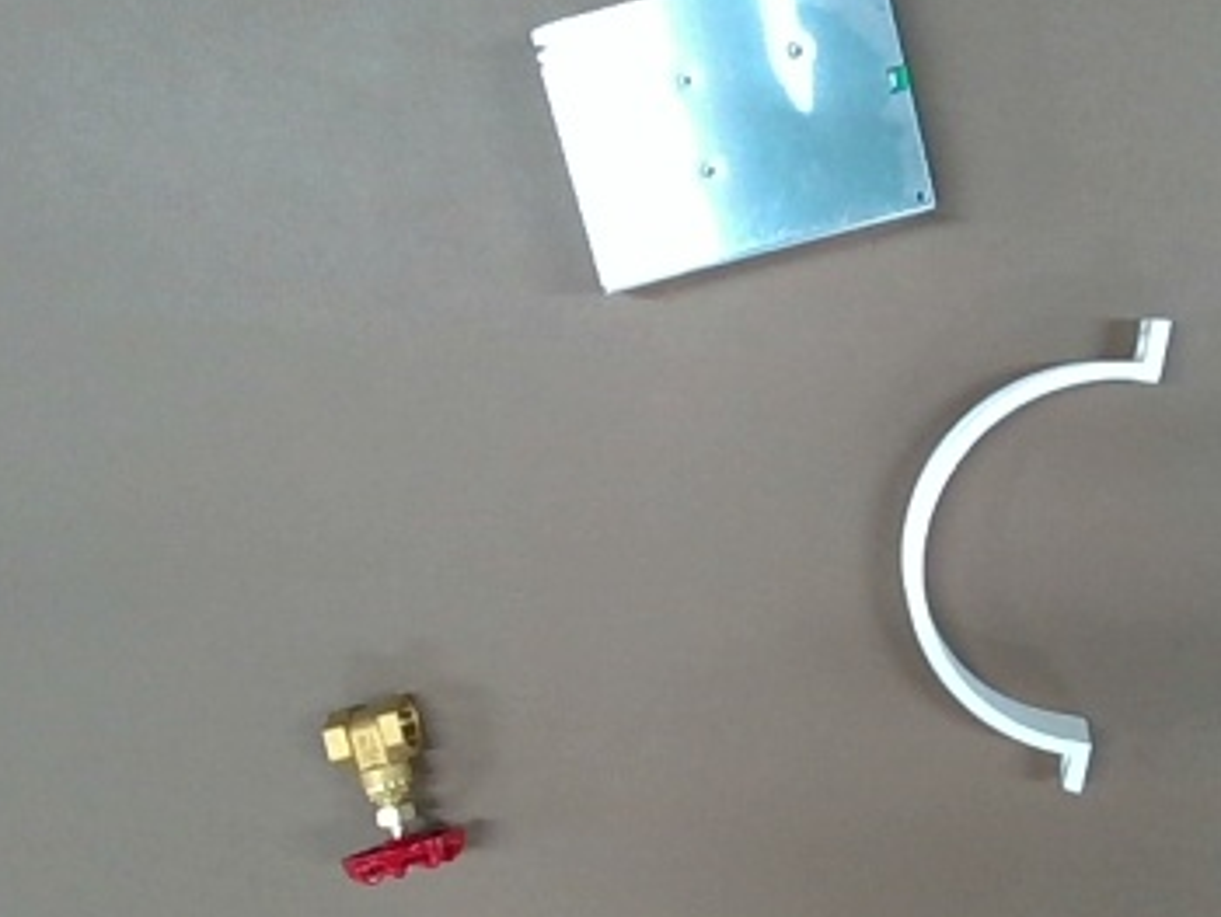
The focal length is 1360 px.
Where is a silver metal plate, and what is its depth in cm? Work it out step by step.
Position in the image: (737, 120)
Edge pixels: (568, 159), (909, 72)
Apparent size = sqrt((909 - 568)**2 + (159 - 72)**2) = 352 px
Actual size ~ 13.0 cm
Depth = focal length * actual size / apparent size = 1360 * 13.0 / 352 = 50.2 cm
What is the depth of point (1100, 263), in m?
0.55
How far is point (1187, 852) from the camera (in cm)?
60.8
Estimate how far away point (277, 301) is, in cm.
54.9
